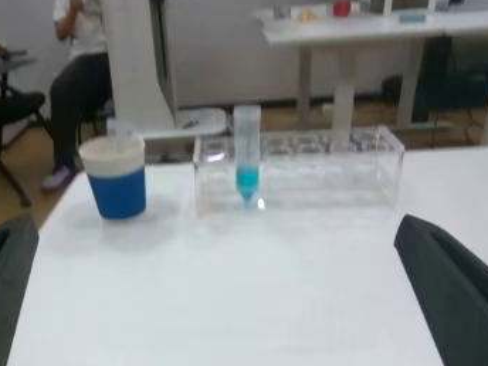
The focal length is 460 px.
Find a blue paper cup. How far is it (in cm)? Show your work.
Position in the image: (111, 153)
Endpoints: (111, 137), (114, 218)
Size in the image = sqrt((114 - 111)^2 + (218 - 137)^2) = 81 px
Actual size ≈ 9.7 cm
Depth = focal length * actual size / size in the image = 460 * 9.7 / 81 = 55.1 cm
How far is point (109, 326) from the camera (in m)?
0.408
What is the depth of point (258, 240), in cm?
50.5
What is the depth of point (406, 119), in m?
2.731
